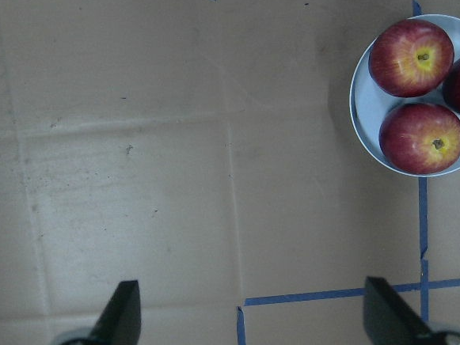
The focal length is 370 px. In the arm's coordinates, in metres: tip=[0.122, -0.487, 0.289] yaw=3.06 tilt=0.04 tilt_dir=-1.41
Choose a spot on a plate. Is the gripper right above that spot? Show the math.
Plate: at (371, 104)
Where the gripper would land: (235, 189)
Gap right in the picture ≈ 0.161 m
Gap up in the picture ≈ 0.100 m
Picture right, in the arm's axes = (cos(yaw), sin(yaw)) = (cos(3.06), sin(3.06)) = (-0.997, 0.082)
Picture up, in the arm's axes = (-sin(yaw), cos(yaw)) = (-0.082, -0.997)
Move = gap right × picture right + gap up × picture up = 0.161 × (-0.997, 0.082) + 0.100 × (-0.082, -0.997) = (-0.169, -0.086) m
Goal = tip + move = (0.122, -0.487) + (-0.169, -0.086) = (-0.047, -0.573) m
Length of the move = √((-0.169)² + (-0.086)²) = 0.190 m
Lined up (within 0.02 m)? 0.190 ≥ 0.02, so no
